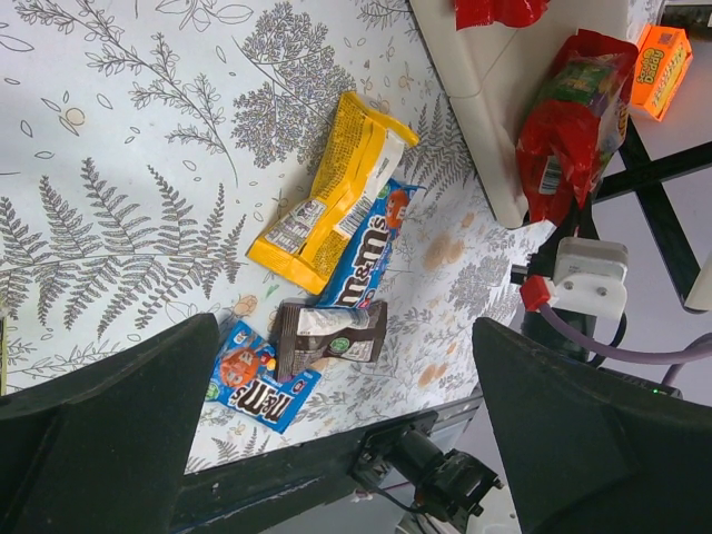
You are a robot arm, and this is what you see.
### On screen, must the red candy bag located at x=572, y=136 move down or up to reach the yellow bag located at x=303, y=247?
down

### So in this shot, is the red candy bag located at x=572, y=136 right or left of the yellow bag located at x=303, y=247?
right

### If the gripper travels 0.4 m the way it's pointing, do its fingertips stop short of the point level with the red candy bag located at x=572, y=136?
no

